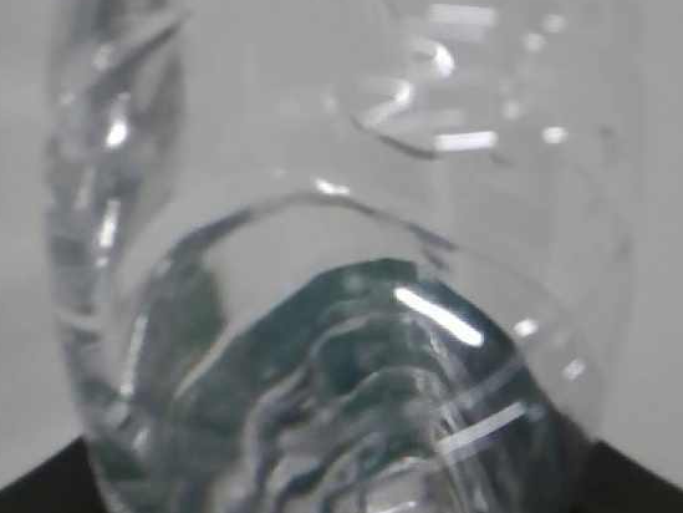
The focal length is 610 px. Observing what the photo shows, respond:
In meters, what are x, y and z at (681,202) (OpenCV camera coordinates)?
(0.217, -0.035, 0.395)

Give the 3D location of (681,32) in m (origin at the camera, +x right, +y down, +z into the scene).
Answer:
(0.220, -0.145, 0.399)

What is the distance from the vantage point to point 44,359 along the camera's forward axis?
292 mm

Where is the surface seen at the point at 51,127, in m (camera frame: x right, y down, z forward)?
(-0.135, -0.060, 0.282)

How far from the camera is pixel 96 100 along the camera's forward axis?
11.33 inches

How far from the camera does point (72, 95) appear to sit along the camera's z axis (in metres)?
0.282

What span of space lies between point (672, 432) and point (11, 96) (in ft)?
1.370

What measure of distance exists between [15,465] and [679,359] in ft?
1.236

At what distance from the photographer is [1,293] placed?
274 mm

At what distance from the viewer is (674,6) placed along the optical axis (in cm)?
39.9

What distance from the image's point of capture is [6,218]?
0.277 meters

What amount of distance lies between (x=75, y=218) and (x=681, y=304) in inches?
14.03

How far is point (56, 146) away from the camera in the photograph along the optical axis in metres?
0.279

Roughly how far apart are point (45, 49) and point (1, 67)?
0.026 metres

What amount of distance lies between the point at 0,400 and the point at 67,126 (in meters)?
0.127

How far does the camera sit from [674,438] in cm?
39.0

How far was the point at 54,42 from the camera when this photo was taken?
293 millimetres
